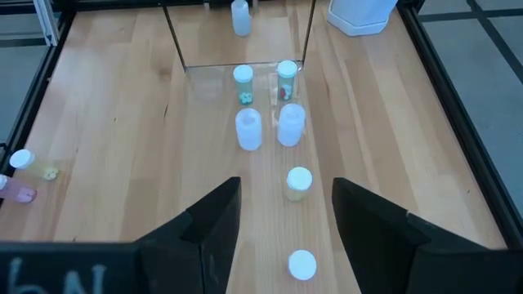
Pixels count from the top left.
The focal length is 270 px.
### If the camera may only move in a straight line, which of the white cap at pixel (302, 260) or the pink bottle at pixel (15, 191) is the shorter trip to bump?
the white cap

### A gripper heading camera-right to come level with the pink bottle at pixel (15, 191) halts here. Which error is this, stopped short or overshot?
overshot

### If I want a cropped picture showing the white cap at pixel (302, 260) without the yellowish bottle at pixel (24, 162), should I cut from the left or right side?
left

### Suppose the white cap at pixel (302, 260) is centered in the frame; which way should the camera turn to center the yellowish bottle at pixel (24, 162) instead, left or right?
left

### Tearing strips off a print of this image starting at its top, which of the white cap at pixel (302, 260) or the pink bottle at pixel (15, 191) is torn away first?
the pink bottle

